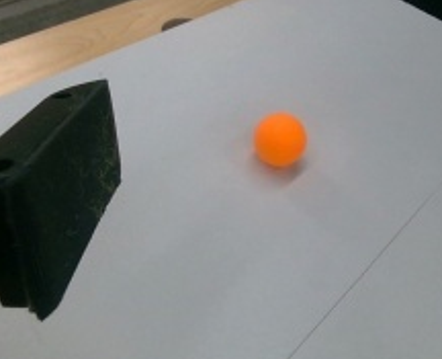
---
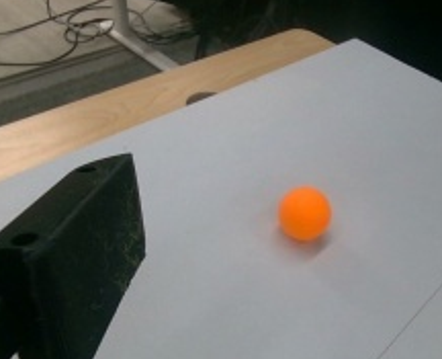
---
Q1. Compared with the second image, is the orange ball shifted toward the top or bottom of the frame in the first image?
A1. top

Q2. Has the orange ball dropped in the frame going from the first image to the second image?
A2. yes

